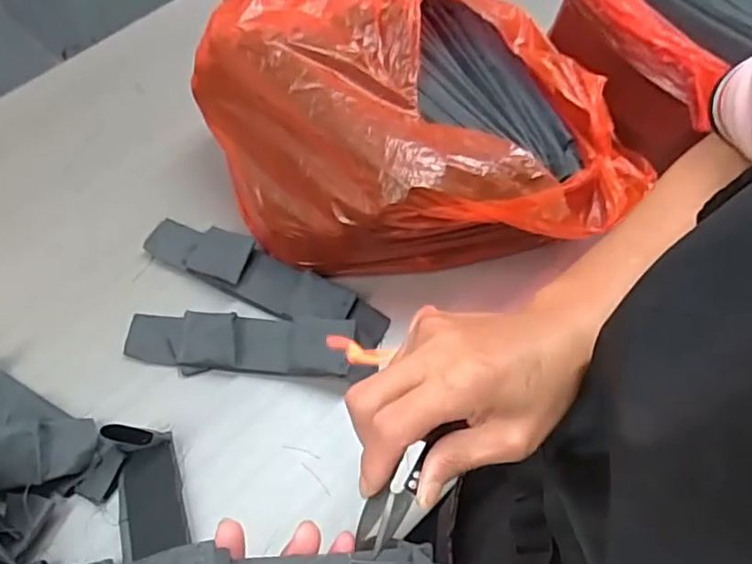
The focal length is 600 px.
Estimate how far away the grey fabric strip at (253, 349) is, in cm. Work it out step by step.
Endpoints: (128, 333), (353, 337)
Physical size ~ 18.7 cm
Apparent size = sqrt((353 - 128)**2 + (337 - 333)**2) = 225 px
Distance from the camera = focal length * physical size / apparent size = 600 * 18.7 / 225 = 49.9 cm
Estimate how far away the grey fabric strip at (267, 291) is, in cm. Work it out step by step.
Endpoints: (156, 227), (384, 334)
Physical size ~ 21.9 cm
Apparent size = sqrt((384 - 156)**2 + (334 - 227)**2) = 252 px
Distance from the camera = focal length * physical size / apparent size = 600 * 21.9 / 252 = 52.1 cm
